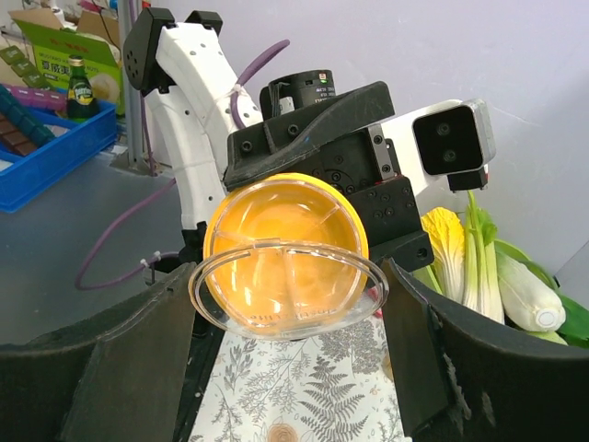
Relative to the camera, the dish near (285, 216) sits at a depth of 17 centimetres.
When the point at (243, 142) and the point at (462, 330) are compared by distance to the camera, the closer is the point at (462, 330).
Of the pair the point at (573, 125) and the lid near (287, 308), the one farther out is the point at (573, 125).
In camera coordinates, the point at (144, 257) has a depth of 63 centimetres.
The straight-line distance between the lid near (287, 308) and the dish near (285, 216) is 4 centimetres.
